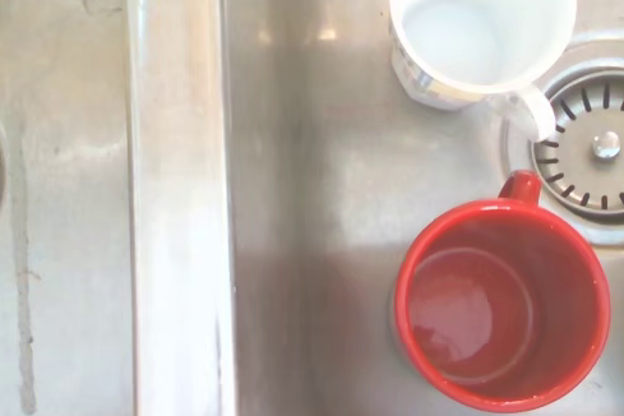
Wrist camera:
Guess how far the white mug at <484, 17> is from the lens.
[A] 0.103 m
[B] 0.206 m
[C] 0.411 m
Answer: C
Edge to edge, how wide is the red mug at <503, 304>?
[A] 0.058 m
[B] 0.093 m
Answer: B
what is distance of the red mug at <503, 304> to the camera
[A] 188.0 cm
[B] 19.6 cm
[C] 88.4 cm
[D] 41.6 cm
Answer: D
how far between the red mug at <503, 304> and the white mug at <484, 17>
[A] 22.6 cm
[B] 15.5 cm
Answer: B
